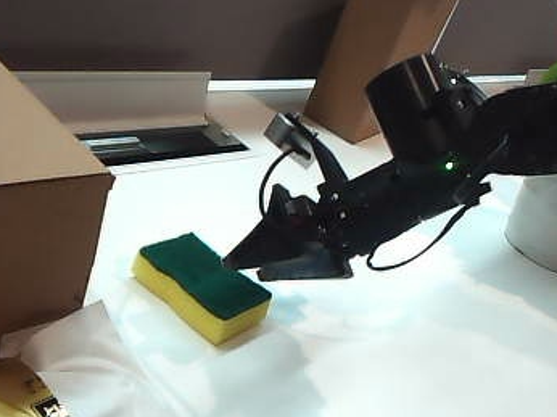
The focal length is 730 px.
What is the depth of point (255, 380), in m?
0.585
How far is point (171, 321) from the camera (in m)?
0.606
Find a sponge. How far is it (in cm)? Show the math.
Position in the image: (214, 300)
Opposite edges: (149, 247), (252, 326)
Size in the image = sqrt((252 - 149)^2 + (326 - 247)^2) = 130 px
True size ≈ 11.2 cm
Distance from the camera = focal length * true size / size in the image = 730 * 11.2 / 130 = 62.9 cm
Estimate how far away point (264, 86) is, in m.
1.106
